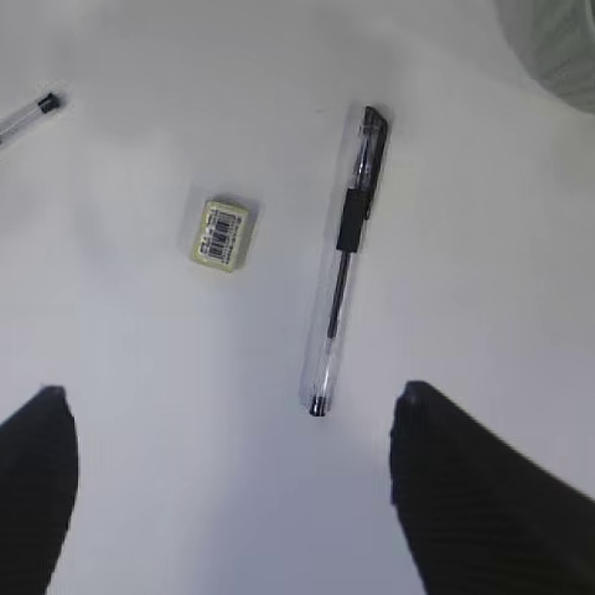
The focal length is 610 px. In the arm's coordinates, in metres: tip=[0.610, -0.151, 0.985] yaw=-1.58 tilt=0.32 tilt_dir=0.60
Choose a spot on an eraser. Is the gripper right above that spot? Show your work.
Eraser: at (224, 234)
Going straight down, the gripper lands at: (291, 263)
Gap right in the picture ≈ -0.032 m
Gap up in the picture ≈ 0.015 m
Picture right, in the arm's axes = (cos(yaw), sin(yaw)) = (cos(-1.58), sin(-1.58)) = (-0.009, -1.000)
Picture up, in the arm's axes = (-sin(yaw), cos(yaw)) = (1.000, -0.009)
Move = gap right × picture right + gap up × picture up = -0.032 × (-0.009, -1.000) + 0.015 × (1.000, -0.009) = (0.015, 0.032) m
New position = tip + move = (0.610, -0.151) + (0.015, 0.032) = (0.625, -0.119) m
Length of the move = √(0.015² + 0.032²) = 0.035 m
Lined up (within 0.02 m)? 0.035 ≥ 0.02, so no
